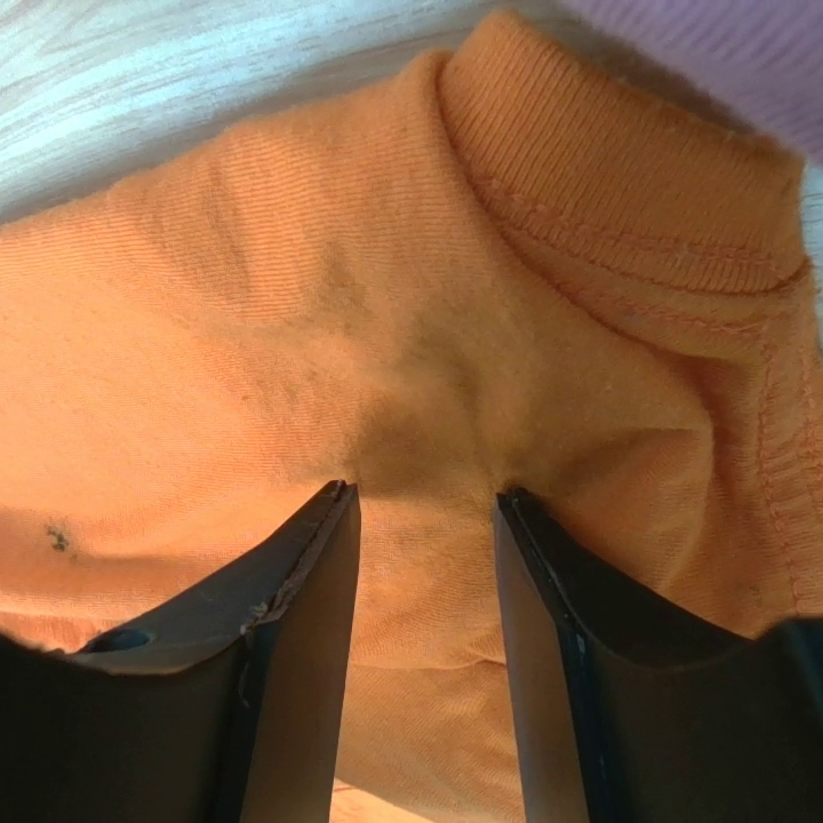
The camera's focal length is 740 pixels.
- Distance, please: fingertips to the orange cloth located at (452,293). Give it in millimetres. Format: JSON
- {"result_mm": 50}
